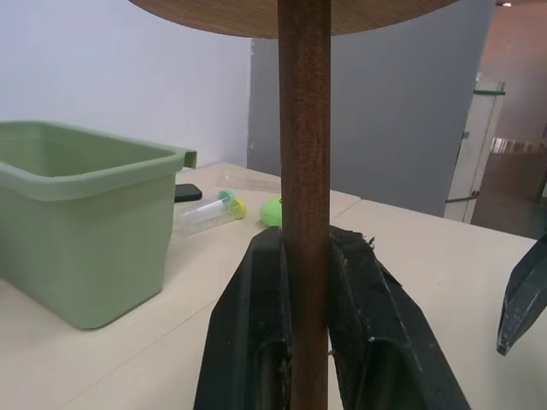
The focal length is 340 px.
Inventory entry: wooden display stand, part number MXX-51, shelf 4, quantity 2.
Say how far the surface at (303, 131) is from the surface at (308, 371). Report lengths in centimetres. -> Approximately 6.0 cm.
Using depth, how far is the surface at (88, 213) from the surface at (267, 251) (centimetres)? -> Approximately 21.4 cm.
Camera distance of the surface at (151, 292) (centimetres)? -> Approximately 33.9 cm.
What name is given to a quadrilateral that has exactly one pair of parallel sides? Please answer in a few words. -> A trapezium, or trapezoid
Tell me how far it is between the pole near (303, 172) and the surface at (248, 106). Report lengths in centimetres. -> Approximately 93.5 cm.
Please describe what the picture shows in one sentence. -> A black gripper is positioned around a brown wooden rod with a round wooden piece at its top, above a pale table that also holds a green plastic bin and a few small objects.
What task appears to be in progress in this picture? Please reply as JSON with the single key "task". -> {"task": "gripping or handling a wooden rod with a round wooden piece at its top"}
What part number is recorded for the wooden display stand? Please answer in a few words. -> MXX-51
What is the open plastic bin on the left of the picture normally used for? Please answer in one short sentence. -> It is normally used for holding or storing items.
